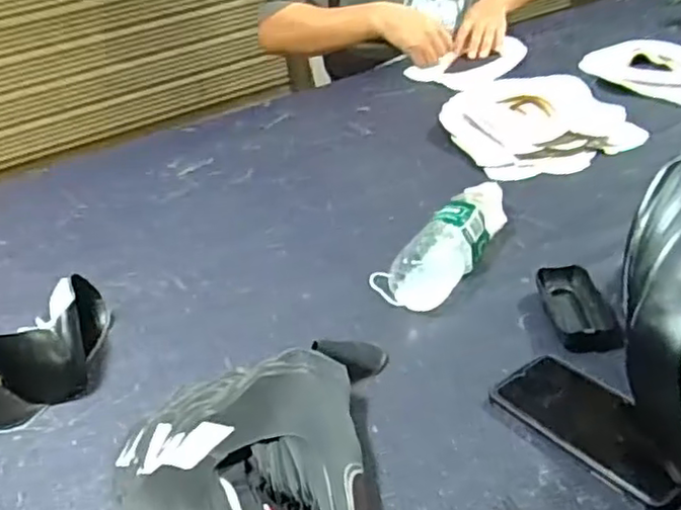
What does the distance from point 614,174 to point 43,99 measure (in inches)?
68.20

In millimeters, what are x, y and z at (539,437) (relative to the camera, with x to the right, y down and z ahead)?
(156, 143, 523)

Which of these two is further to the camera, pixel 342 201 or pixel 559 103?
pixel 559 103

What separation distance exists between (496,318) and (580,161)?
1.155 feet

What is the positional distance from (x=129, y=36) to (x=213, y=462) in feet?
6.338

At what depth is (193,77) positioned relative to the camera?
2.206 m

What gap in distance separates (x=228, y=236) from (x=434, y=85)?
1.663 ft

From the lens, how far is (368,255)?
79.8 centimetres

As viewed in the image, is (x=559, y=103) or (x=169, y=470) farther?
(x=559, y=103)

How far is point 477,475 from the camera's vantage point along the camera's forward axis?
0.504 m

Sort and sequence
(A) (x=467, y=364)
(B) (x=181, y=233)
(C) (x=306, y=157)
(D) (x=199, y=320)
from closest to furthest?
(A) (x=467, y=364) → (D) (x=199, y=320) → (B) (x=181, y=233) → (C) (x=306, y=157)

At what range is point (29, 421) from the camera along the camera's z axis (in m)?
0.615

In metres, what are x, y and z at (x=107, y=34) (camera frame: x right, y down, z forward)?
(-0.692, -0.655, 2.141)

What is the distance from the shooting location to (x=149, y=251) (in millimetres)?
854

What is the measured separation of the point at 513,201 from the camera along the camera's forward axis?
86.2cm

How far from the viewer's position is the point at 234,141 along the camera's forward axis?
1099 mm

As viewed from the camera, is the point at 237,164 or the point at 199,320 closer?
the point at 199,320

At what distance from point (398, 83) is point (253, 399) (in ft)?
2.735

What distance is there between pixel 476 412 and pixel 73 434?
0.347m

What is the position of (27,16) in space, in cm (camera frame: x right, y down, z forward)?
(-89.4, -68.1, 206.9)

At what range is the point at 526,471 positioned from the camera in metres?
0.502

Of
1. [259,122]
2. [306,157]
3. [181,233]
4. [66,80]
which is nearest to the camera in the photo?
[181,233]

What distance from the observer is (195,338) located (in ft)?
2.290
